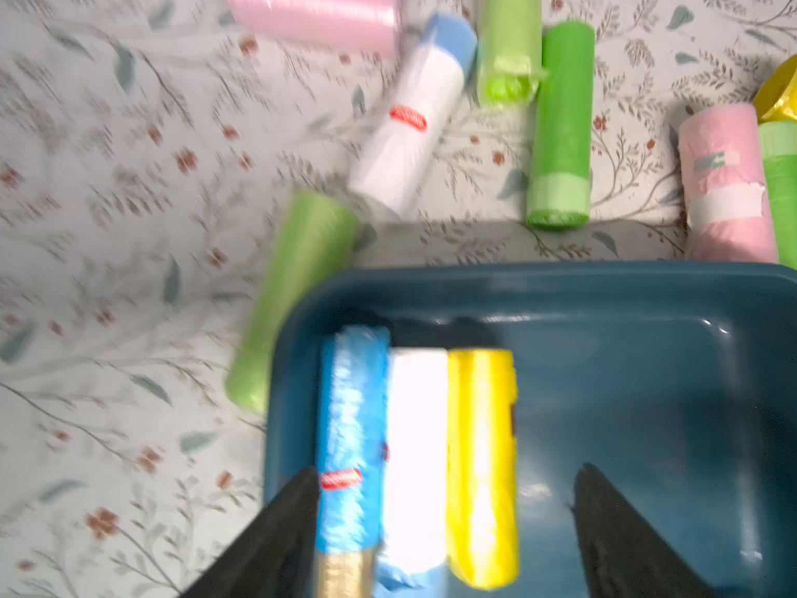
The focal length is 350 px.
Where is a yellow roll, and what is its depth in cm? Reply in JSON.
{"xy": [483, 553], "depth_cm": 20.1}
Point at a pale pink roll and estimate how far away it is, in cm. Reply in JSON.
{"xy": [729, 218], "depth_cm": 25.1}
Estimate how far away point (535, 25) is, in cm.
25.9
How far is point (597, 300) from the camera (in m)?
0.263
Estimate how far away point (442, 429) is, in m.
0.218
